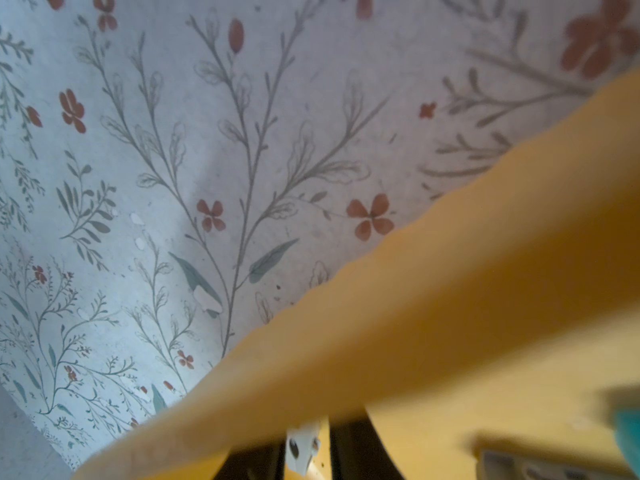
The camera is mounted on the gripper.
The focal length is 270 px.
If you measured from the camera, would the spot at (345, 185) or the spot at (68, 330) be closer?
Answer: spot at (345, 185)
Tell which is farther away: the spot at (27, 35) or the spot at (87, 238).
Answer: spot at (87, 238)
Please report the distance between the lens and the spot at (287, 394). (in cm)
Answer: 9.0
